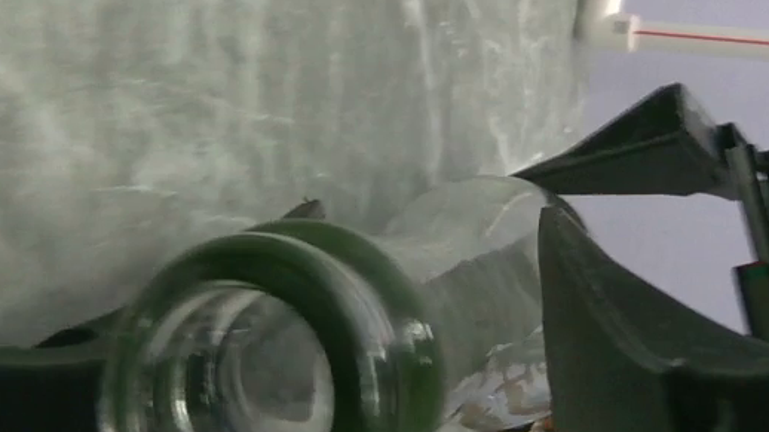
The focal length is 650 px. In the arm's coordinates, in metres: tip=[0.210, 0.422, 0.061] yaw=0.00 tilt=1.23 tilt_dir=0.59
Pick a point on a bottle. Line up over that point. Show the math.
Bottle: pixel (273, 410)
Going straight down, the gripper lands at: (232, 183)
Error right in the picture: about -0.051 m (measured parallel to the ground, though from here the point appears right of the landing spot)
Error up in the picture: about -0.015 m
Picture right, in the arm's axes = (cos(yaw), sin(yaw)) = (cos(0.00), sin(0.00)) = (1.000, 0.000)
Picture up, in the arm's axes = (-sin(yaw), cos(yaw)) = (0.000, 1.000)
Move = error right * picture right + error up * picture up = -0.051 * (1.000, 0.000) + (-0.015) * (0.000, 1.000) = (-0.051, -0.015) m
New position = tip + move = (0.210, 0.422) + (-0.051, -0.015) = (0.159, 0.407) m
Distance to move = sqrt((-0.051)^2 + (-0.015)^2) = 0.053 m
Already lined up (within 0.02 m)? 0.053 >= 0.02, so no
